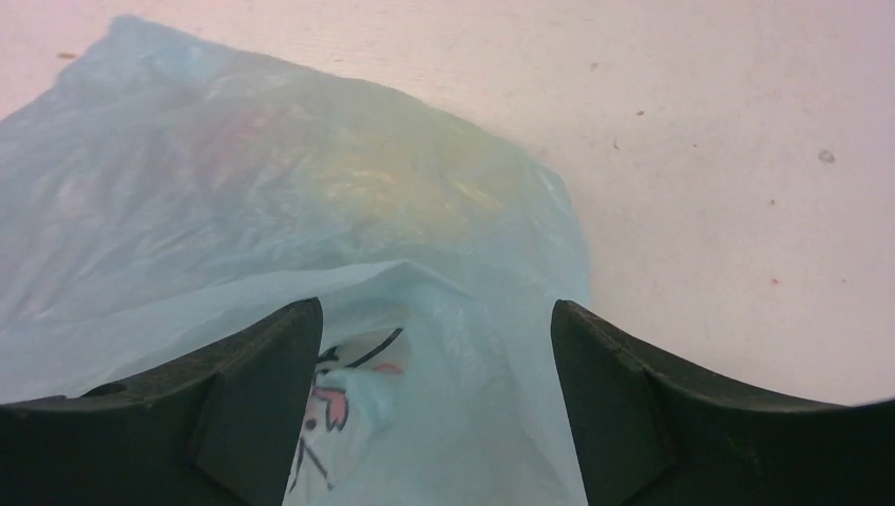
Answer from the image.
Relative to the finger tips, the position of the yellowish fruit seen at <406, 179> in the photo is higher.
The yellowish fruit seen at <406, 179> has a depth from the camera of 12 in.
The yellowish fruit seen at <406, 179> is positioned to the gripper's left.
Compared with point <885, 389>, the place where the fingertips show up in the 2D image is higher.
